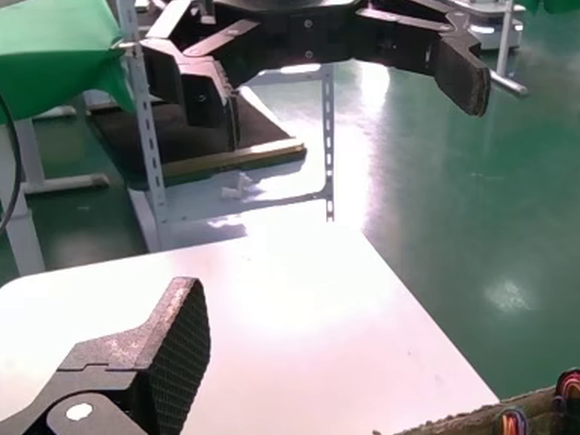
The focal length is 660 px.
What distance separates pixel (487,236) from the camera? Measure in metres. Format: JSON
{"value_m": 2.33}

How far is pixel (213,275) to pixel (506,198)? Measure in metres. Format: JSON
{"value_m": 1.82}

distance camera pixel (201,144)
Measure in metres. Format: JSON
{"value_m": 1.87}

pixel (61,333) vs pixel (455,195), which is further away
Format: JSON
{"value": "pixel (455,195)"}

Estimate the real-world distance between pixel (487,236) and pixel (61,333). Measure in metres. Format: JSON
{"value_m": 1.73}

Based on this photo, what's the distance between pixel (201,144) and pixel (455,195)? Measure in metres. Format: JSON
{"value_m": 1.17}

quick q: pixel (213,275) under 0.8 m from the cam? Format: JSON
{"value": false}

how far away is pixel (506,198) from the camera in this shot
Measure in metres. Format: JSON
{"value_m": 2.57}

